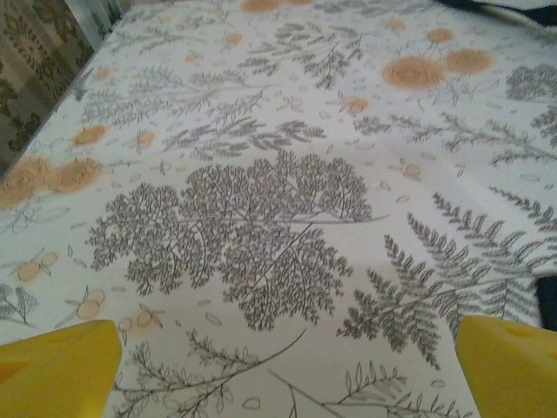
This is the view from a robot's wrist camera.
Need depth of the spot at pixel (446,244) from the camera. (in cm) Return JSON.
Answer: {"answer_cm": 16.0}
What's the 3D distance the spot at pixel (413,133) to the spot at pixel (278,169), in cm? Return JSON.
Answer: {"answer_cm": 8.6}
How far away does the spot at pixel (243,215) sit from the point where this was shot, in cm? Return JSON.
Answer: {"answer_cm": 18.5}
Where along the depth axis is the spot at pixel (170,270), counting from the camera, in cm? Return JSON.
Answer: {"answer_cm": 17.0}
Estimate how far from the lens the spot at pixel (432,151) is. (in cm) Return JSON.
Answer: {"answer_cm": 19.5}
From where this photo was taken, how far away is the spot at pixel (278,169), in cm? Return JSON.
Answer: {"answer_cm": 20.1}
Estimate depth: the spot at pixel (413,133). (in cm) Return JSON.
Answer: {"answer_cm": 20.5}
